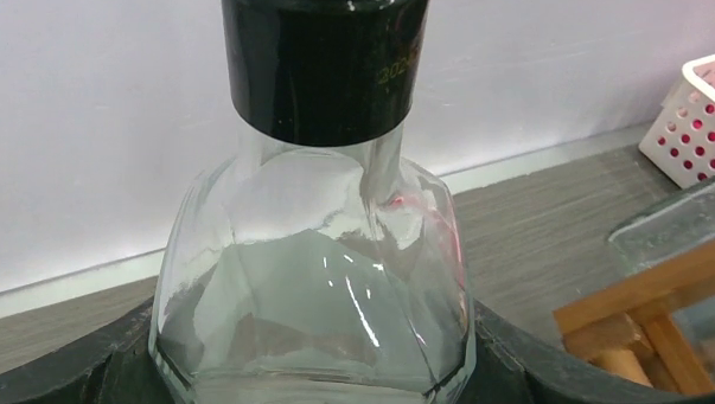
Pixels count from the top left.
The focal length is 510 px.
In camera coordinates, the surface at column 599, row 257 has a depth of 38.8 centimetres.
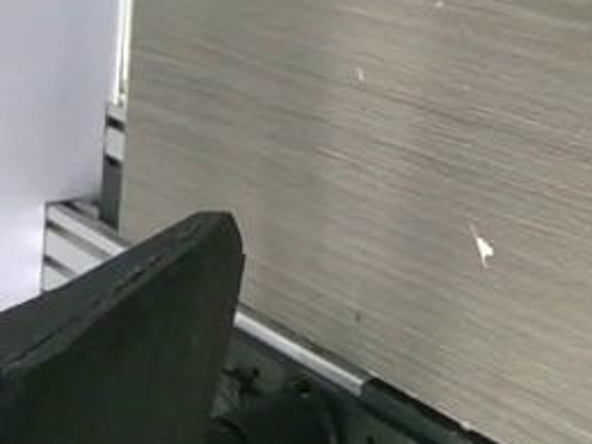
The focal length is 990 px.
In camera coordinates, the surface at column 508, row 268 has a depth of 49.5 centimetres.
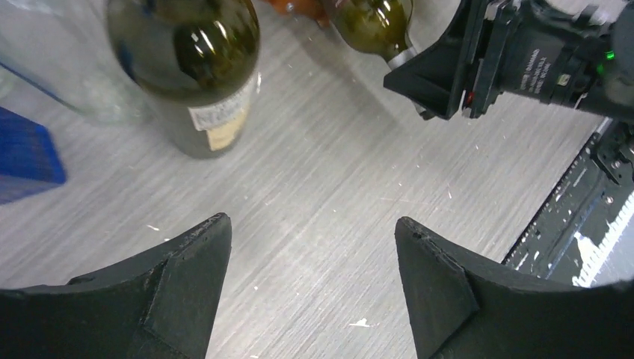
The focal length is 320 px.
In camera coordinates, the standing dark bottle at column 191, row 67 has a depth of 14.6 centimetres.
